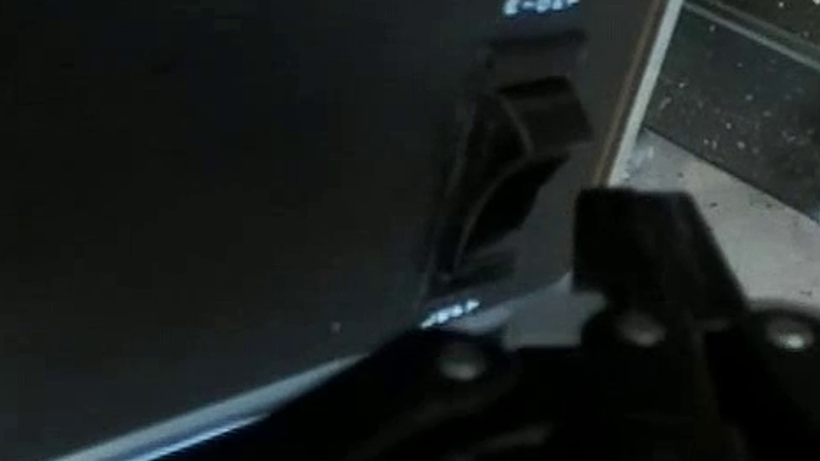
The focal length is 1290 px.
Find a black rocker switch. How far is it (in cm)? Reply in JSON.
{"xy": [532, 125], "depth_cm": 18.3}
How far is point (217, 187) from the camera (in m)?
0.15
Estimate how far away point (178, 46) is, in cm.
13.9
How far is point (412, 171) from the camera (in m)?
0.18
